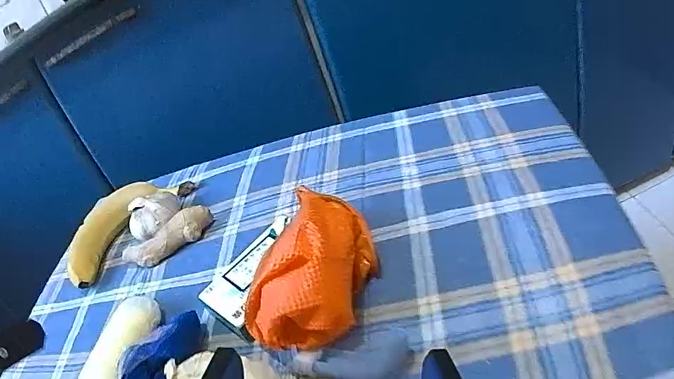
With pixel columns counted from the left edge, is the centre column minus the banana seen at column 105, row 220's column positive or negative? positive
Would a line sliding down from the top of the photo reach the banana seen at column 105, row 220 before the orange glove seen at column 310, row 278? yes
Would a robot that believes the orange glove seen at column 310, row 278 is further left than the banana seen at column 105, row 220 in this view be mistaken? yes
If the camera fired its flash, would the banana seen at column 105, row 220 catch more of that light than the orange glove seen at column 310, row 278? no
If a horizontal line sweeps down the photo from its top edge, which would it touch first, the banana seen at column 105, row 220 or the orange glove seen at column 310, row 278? the banana
